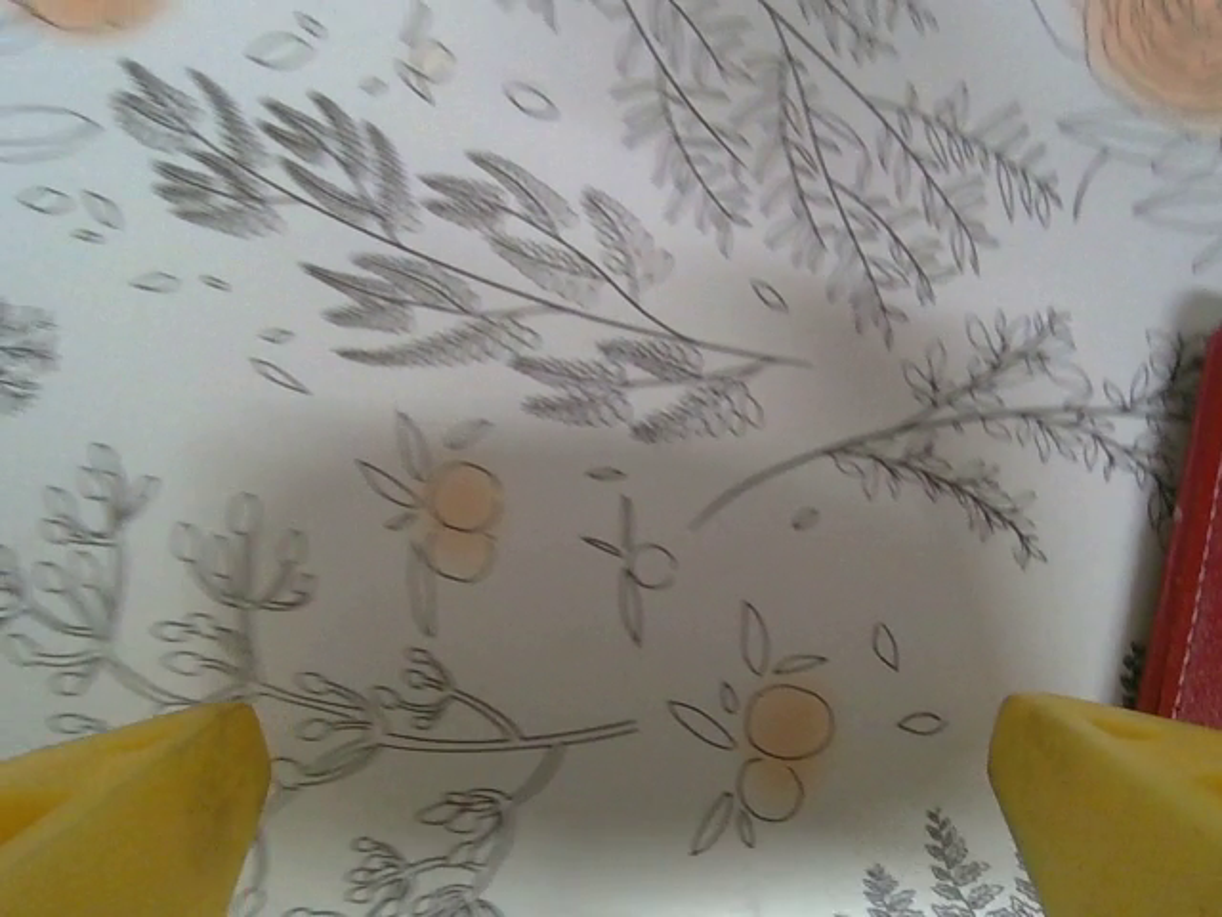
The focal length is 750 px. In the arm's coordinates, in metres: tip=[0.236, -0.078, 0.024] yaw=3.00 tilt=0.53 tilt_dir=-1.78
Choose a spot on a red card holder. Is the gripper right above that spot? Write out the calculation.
Red card holder: at (1180, 682)
Spot straight below the gripper: (627, 703)
Gap right in the picture ≈ 0.081 m
Gap up in the picture ≈ 0.001 m
Picture right, in the arm's axes = (cos(yaw), sin(yaw)) = (cos(3.00), sin(3.00)) = (-0.990, 0.141)
Picture up, in the arm's axes = (-sin(yaw), cos(yaw)) = (-0.141, -0.990)
Move = gap right · picture right + gap up · picture up = 0.081 · (-0.990, 0.141) + 0.001 · (-0.141, -0.990) = (-0.080, 0.010) m
New position = tip + move = (0.236, -0.078) + (-0.080, 0.010) = (0.156, -0.068) m
Distance to move = √((-0.080)² + 0.010²) = 0.081 m
Lined up (within 0.02 m)? 0.081 ≥ 0.02, so no
